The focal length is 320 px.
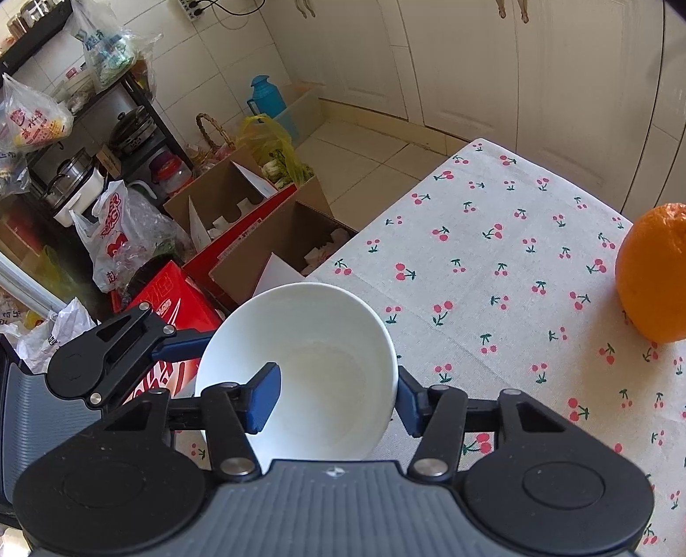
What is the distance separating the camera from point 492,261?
214 mm

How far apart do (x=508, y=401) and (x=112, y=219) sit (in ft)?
3.74

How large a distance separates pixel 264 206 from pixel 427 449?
2.147ft

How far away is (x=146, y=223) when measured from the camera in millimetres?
934

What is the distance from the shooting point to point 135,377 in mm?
152

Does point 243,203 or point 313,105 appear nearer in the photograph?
point 243,203

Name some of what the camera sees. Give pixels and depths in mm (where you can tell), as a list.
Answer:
- orange (657, 271)
- cherry-print tablecloth (499, 267): 210 mm

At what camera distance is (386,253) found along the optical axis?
0.799ft

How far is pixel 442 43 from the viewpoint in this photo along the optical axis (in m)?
0.74

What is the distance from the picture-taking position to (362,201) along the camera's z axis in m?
1.11

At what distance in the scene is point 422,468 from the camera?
5.4 centimetres

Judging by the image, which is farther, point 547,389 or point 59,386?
point 547,389

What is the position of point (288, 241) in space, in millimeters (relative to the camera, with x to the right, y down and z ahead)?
(-115, -80, 686)

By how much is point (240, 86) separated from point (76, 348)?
160.2cm

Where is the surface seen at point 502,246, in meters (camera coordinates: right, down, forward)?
(0.116, -0.024, 0.218)

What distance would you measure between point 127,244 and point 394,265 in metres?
1.02

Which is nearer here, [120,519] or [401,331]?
[120,519]

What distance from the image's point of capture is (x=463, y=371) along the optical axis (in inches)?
7.12
